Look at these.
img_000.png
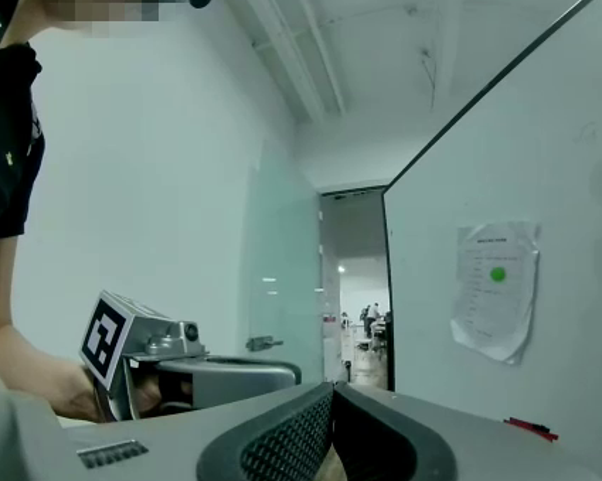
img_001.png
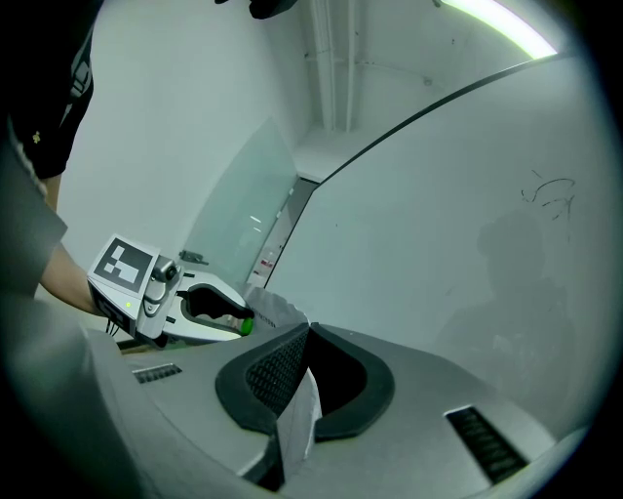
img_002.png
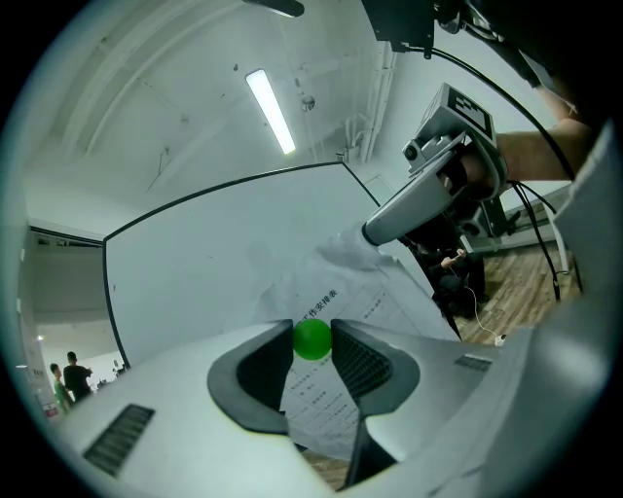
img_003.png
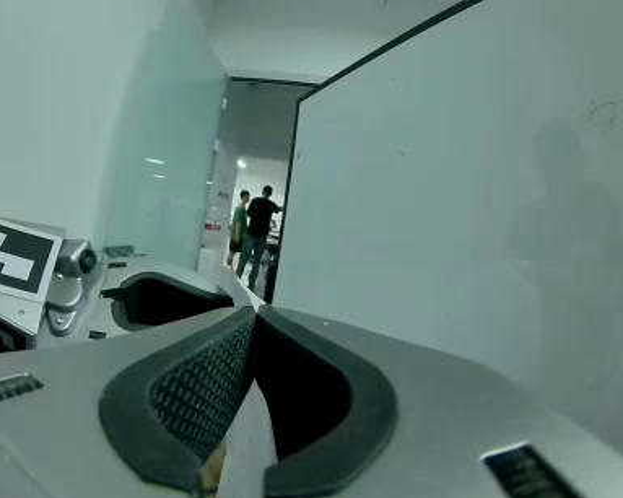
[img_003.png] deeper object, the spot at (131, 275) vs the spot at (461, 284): the spot at (461, 284)
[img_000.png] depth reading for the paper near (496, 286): 0.33 m
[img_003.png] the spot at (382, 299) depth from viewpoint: 0.47 m
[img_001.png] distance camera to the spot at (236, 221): 1.27 m
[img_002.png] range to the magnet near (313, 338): 0.11 m
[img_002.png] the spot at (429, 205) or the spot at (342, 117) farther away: the spot at (342, 117)
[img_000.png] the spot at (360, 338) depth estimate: 2.96 m
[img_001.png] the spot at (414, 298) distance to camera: 0.11 m
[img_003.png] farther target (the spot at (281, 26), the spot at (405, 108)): the spot at (281, 26)
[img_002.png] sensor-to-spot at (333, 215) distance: 0.59 m
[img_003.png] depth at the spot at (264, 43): 1.55 m
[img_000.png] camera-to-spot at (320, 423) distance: 0.08 m
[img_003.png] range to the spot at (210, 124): 1.49 m
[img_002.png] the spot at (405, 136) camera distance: 2.32 m
